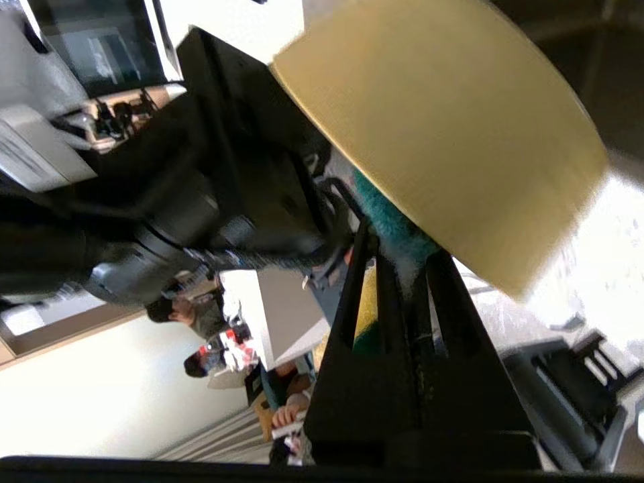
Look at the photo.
<question>Who is nearer to the camera, the surface at x=104, y=391 or the surface at x=274, y=333?</question>
<answer>The surface at x=274, y=333</answer>
<question>Who is nearer to the camera, the surface at x=166, y=40 or the surface at x=610, y=221?</question>
<answer>The surface at x=610, y=221</answer>
<question>Who is nearer to the camera, the surface at x=593, y=286 or the surface at x=114, y=375?</question>
<answer>The surface at x=593, y=286</answer>
<question>How far does the surface at x=63, y=384 lie from the point of view of this shot?</question>
<answer>About 3.63 m</answer>
<question>Estimate how far the surface at x=593, y=286 lies from the surface at x=104, y=391 in the physical scene.</question>
<answer>About 4.28 m</answer>
